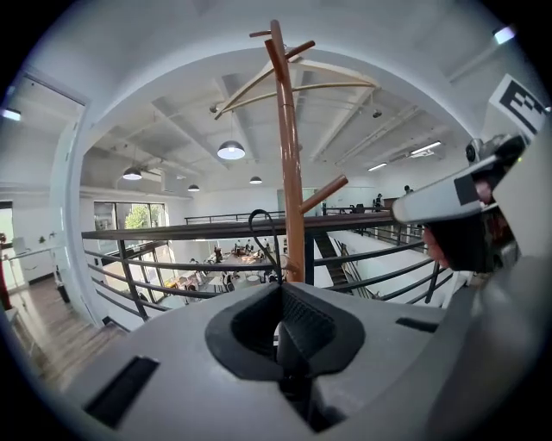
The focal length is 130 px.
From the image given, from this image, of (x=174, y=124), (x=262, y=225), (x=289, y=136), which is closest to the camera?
(x=289, y=136)

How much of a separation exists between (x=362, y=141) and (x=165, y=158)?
738.0cm

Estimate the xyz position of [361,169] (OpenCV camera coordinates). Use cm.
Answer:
(414.3, -251.3, 557.2)

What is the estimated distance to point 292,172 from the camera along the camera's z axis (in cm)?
21.7

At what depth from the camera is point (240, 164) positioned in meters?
5.622

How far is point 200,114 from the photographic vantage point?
2.474m

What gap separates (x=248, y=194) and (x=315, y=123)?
3.980 m

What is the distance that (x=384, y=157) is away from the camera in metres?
4.640

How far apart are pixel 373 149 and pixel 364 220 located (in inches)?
240.23

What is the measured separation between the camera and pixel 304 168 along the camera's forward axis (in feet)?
18.356

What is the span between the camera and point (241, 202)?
19.627 feet

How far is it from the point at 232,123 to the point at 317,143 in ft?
10.715

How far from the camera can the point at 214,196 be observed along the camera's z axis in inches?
229.99

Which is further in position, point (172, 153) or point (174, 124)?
point (172, 153)

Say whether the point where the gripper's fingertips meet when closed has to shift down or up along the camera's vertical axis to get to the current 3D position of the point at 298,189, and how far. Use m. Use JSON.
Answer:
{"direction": "up", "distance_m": 0.107}

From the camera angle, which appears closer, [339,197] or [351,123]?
[351,123]

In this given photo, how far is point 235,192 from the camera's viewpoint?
5.879 m

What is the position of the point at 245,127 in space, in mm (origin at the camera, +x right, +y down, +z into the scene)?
(-984, -2823, 3407)

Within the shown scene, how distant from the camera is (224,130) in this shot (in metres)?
3.367

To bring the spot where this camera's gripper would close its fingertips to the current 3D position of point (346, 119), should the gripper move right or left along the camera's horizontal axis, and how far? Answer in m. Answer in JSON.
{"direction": "right", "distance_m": 1.918}

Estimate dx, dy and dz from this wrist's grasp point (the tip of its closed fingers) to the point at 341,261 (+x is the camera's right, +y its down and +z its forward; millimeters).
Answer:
(347, 178, 554)

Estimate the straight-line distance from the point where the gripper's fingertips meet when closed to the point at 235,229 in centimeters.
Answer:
53.9

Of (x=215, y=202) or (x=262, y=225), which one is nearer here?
(x=262, y=225)

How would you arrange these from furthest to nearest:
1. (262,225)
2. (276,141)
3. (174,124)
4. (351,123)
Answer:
(276,141), (351,123), (174,124), (262,225)

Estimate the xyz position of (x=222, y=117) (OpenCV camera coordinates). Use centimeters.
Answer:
(-146.4, -274.0, 280.4)

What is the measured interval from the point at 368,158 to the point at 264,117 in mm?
5165

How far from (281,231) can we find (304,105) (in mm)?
3692
